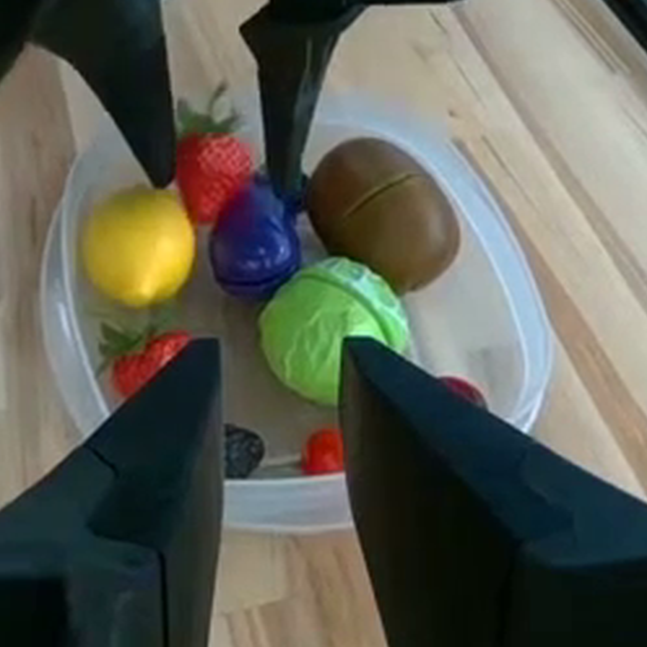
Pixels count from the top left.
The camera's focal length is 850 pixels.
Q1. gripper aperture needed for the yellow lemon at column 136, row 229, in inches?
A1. approx. 1.7in

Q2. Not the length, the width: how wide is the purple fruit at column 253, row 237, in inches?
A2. approx. 1.5in

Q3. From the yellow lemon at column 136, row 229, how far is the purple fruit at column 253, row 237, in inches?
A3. approx. 1.7in

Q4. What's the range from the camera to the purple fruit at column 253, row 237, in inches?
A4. approx. 12.4in

